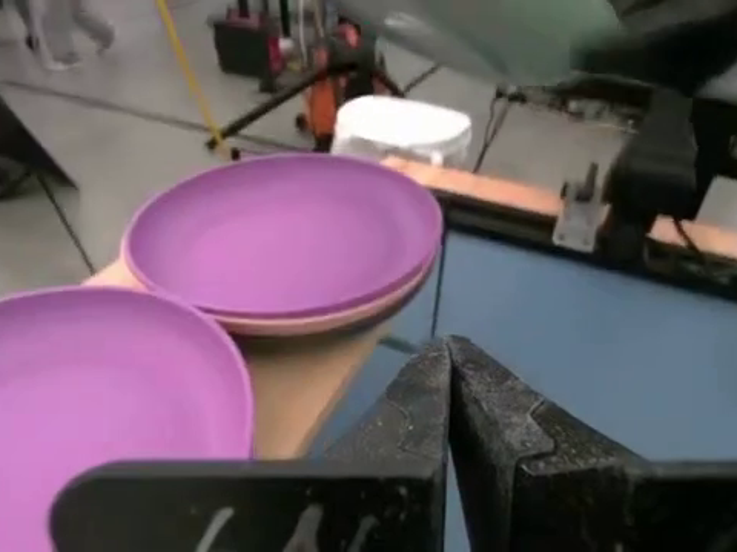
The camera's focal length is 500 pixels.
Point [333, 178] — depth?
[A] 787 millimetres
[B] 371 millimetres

B

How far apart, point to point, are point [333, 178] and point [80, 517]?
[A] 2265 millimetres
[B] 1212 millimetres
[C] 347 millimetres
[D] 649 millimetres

C

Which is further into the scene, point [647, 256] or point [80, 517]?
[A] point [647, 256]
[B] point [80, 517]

A

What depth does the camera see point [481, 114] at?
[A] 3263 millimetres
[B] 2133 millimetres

A

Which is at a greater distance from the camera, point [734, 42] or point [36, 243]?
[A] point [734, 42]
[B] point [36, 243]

B

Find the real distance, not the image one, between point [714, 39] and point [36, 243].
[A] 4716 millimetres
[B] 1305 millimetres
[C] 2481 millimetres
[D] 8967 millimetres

C

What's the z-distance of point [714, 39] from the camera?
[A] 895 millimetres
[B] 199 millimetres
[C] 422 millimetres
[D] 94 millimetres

B

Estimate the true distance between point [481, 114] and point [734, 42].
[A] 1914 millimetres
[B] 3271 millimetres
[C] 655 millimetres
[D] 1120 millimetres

B

